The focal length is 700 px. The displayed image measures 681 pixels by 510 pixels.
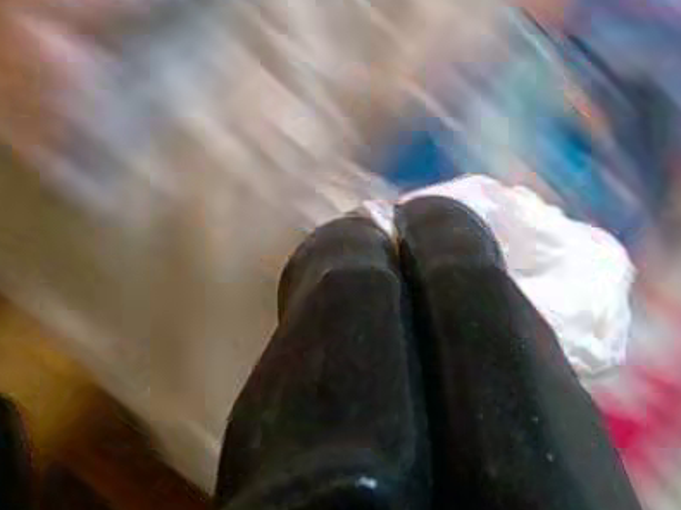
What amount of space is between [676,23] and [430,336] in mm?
253

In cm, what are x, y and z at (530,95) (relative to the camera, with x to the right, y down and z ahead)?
(7.1, -5.9, 25.2)

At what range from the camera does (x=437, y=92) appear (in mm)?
250

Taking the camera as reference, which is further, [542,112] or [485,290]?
[542,112]

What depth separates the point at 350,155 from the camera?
0.248 meters

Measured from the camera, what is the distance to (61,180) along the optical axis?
26.1 cm

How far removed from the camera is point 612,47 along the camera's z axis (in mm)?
258

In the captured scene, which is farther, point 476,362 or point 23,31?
point 23,31

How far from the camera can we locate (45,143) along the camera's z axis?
25.4 centimetres

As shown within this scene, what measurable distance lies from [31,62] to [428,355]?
21.7 cm

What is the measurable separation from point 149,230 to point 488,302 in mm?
213

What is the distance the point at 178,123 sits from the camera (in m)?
0.254

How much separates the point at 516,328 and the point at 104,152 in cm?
22.3

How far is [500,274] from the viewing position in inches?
2.84

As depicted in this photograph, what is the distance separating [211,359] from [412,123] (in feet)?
0.384

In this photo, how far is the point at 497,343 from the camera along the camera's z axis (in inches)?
2.42

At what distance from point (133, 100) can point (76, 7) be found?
3.7cm

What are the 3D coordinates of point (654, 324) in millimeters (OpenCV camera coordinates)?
(115, 26, 252)

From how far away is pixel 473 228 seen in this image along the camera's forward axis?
0.083 meters

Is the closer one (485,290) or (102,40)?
(485,290)

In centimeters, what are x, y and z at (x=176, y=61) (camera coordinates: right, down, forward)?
(-6.1, -7.2, 25.6)
